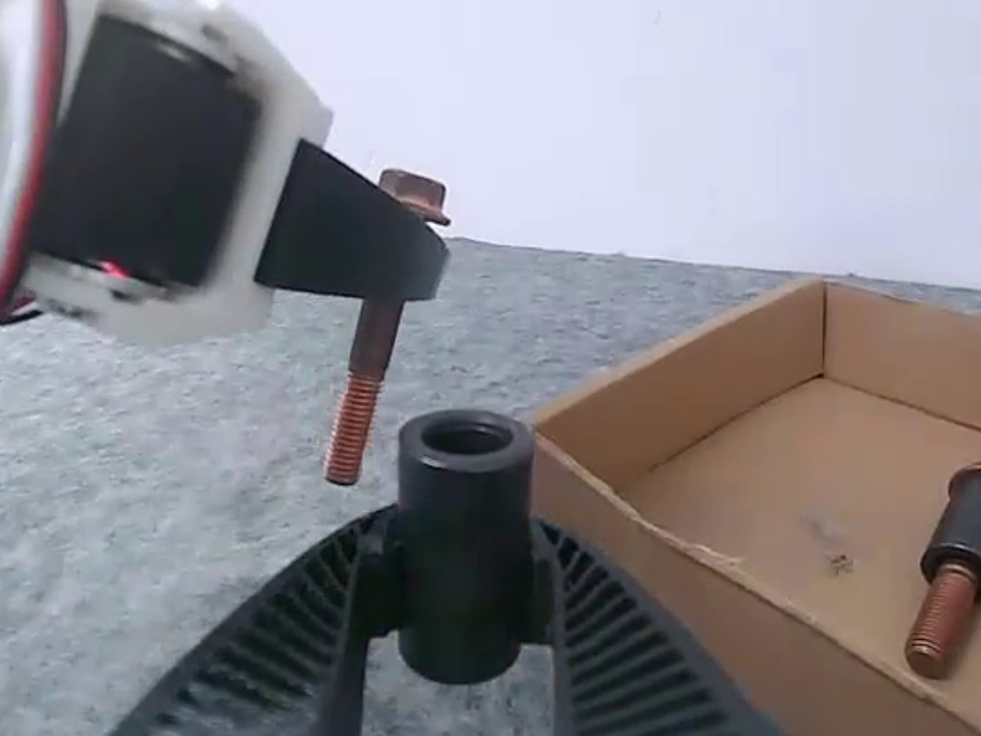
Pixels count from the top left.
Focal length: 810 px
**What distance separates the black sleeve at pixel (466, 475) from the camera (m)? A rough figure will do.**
about 0.10 m

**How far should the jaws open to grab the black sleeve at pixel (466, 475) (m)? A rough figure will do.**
about 0.02 m

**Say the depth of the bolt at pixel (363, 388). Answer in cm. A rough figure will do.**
about 19 cm

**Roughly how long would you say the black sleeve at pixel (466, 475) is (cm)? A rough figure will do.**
about 4 cm

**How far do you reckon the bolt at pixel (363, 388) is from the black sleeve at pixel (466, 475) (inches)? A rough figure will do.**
about 4 in

